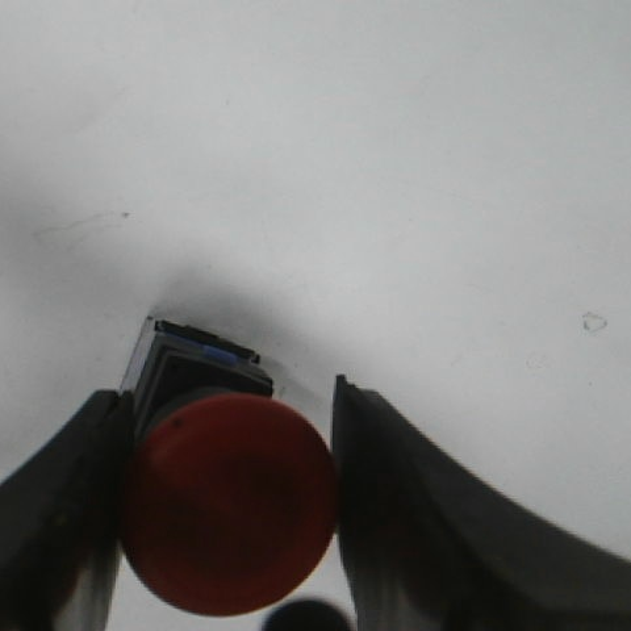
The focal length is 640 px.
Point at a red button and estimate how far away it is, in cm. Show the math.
Pixel: (232, 489)
Endpoints: (122, 504), (335, 504)
Span in the image = 335 − 122 = 213 px
True span ≈ 3.7 cm
Depth = focal length × true span / span in the image = 640 × 3.7 / 213 = 11.1 cm
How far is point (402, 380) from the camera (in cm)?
19.7
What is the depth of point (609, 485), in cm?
21.9
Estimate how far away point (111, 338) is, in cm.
17.5
